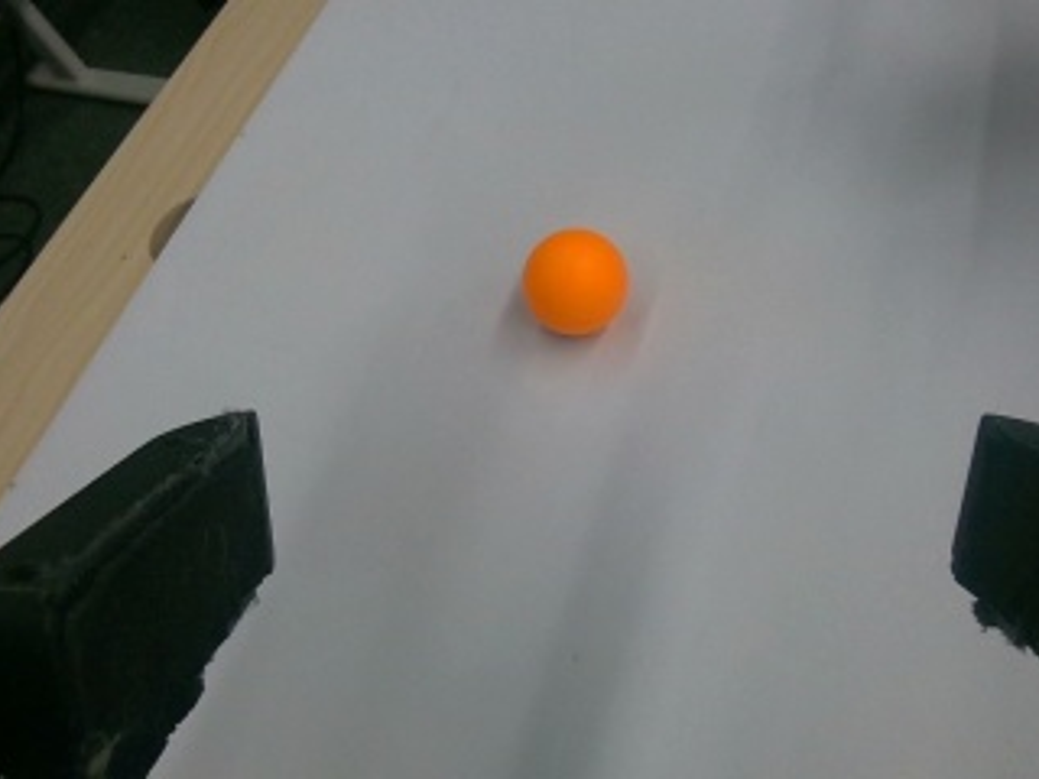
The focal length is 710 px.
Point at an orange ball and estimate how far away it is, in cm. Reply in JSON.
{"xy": [576, 284], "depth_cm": 25.8}
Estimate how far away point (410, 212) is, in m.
0.337
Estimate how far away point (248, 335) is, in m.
0.320
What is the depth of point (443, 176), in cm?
34.5
